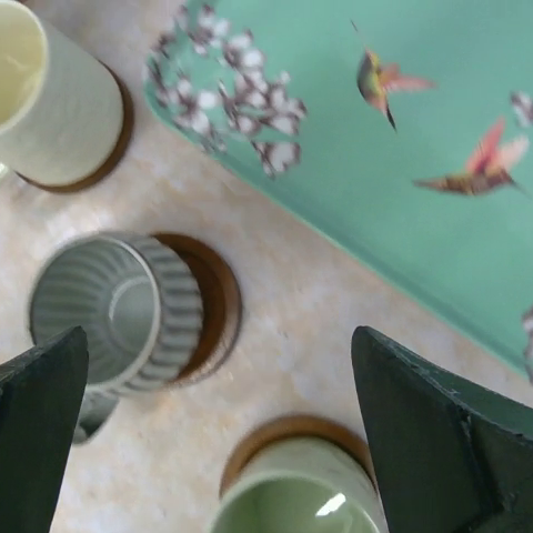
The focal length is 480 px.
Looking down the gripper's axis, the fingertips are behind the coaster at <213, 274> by 131 mm.
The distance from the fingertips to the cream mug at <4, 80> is 282 mm.
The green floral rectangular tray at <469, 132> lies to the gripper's right.
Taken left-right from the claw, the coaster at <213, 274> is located 9 mm left.
